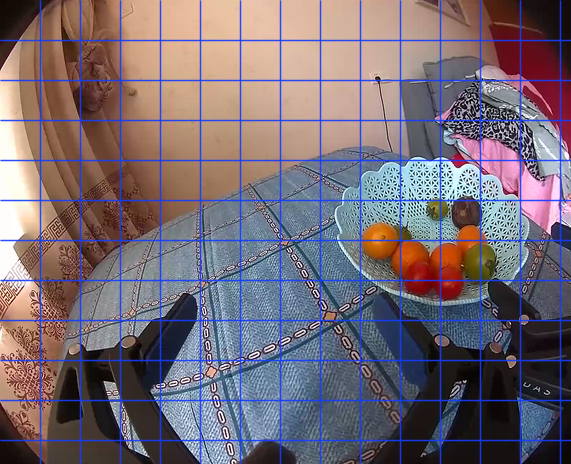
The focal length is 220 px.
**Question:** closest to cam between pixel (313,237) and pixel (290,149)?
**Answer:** Pixel (313,237).

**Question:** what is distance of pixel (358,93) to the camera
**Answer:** Approximately 106.2 centimeters.

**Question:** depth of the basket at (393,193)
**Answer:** Approximately 26.6 centimeters.

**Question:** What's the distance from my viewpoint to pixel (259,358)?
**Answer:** Approximately 17.8 centimeters.

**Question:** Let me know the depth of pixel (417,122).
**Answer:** Approximately 113.3 centimeters.

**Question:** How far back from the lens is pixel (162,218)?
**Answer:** Approximately 109.7 centimeters.

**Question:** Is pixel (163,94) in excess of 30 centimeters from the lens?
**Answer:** Yes.

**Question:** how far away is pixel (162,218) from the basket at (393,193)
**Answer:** Approximately 116.7 centimeters.

